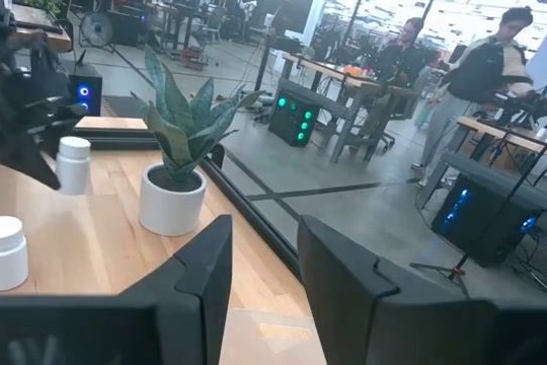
1. If the gripper's shell got scuffed by the white cap at <73, 146>, which side, right or left in the camera's view, would the scuff least likely be on?
right
2. Which way, left or right, should you tell someone standing behind the camera and facing the same way to turn so the white bottle at <3, 241> is straight ahead?
left
3. Suppose the picture is drawn on a screen starting at its bottom row. Which shows up first, the white cap at <73, 146> or the white bottle at <3, 241>?
the white bottle
4. To come at the white bottle at <3, 241> from its side facing the gripper, should you approach it from its right or left, in the camera's view?
right
